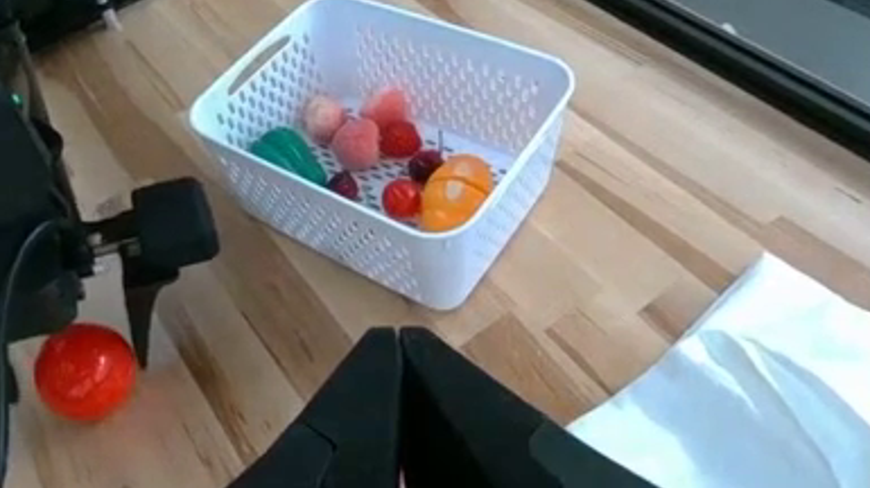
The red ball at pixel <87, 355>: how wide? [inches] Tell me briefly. roughly 2.1 inches
